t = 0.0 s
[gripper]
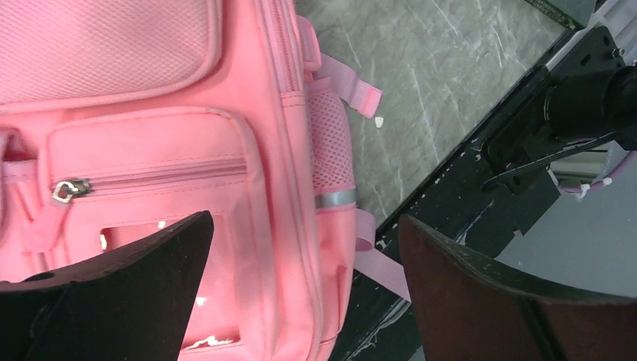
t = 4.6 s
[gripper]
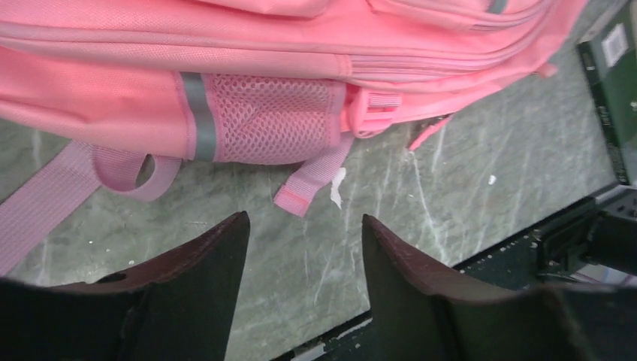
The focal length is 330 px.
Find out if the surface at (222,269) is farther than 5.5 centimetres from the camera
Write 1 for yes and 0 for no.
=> 1
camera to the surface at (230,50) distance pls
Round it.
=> Approximately 14 centimetres
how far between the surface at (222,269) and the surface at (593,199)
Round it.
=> Approximately 49 centimetres
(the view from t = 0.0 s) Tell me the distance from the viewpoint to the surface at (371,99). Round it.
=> Approximately 29 centimetres
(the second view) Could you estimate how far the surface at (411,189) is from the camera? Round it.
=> Approximately 29 centimetres
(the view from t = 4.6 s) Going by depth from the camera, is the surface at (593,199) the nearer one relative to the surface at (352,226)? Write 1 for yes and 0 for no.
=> 0
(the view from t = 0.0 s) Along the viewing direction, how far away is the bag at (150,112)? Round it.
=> Approximately 17 centimetres
